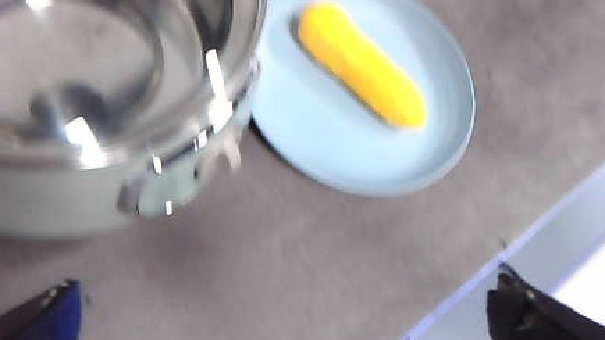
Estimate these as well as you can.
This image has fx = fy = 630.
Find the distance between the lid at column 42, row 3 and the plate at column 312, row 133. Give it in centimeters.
They're about 22 centimeters apart.
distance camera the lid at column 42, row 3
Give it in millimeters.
Looks like 446 millimeters.
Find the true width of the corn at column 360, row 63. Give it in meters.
Probably around 0.04 meters.
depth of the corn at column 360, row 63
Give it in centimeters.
Its depth is about 50 centimeters.
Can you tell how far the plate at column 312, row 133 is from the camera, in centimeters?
Around 50 centimeters.
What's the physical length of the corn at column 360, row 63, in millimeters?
It measures roughly 137 millimeters.
